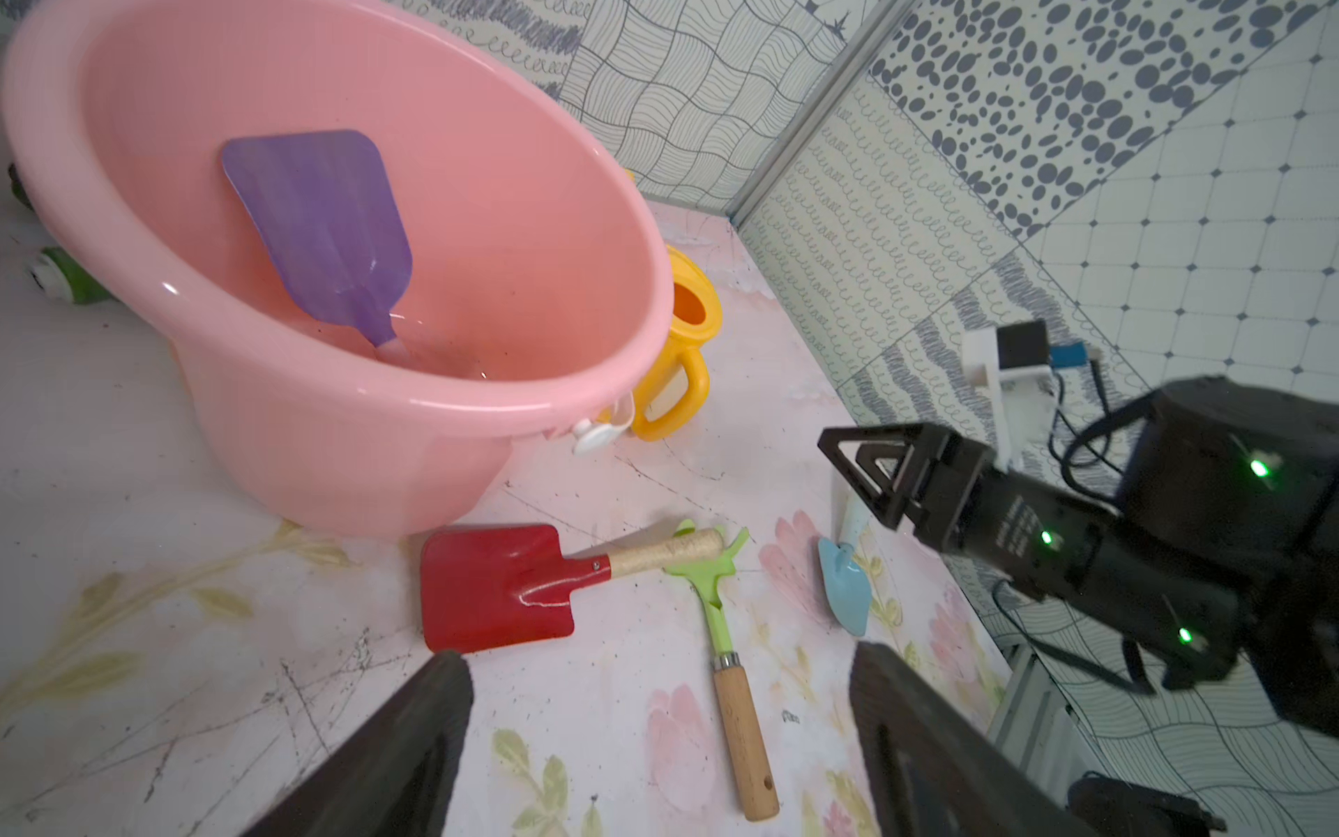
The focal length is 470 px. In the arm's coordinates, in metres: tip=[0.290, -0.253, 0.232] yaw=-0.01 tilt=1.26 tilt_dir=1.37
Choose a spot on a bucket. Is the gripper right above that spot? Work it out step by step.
Bucket: pixel (383, 68)
Where the gripper would land: (445, 787)
Error right in the image ≈ -0.137 m
Error up in the image ≈ 0.246 m
Image right, in the arm's axes = (cos(yaw), sin(yaw)) = (cos(-0.01), sin(-0.01)) = (1.000, -0.010)
Image up, in the arm's axes = (-sin(yaw), cos(yaw)) = (0.010, 1.000)
Move = error right × image right + error up × image up = -0.137 × (1.000, -0.010) + 0.246 × (0.010, 1.000) = (-0.135, 0.247) m
New position = tip + move = (0.290, -0.253) + (-0.135, 0.247) = (0.155, -0.006) m
Distance to move = √((-0.135)² + 0.247²) = 0.281 m
Lined up (within 0.02 m)? 0.281 ≥ 0.02, so no
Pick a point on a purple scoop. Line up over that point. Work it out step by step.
Purple scoop: pixel (309, 181)
Where the gripper would land: (445, 787)
Error right in the image ≈ -0.151 m
Error up in the image ≈ 0.206 m
Image right, in the arm's axes = (cos(yaw), sin(yaw)) = (cos(-0.01), sin(-0.01)) = (1.000, -0.010)
Image up, in the arm's axes = (-sin(yaw), cos(yaw)) = (0.010, 1.000)
Move = error right × image right + error up × image up = -0.151 × (1.000, -0.010) + 0.206 × (0.010, 1.000) = (-0.149, 0.208) m
New position = tip + move = (0.290, -0.253) + (-0.149, 0.208) = (0.141, -0.045) m
Distance to move = √((-0.149)² + 0.208²) = 0.256 m
Lined up already (within 0.02 m)? 0.256 ≥ 0.02, so no
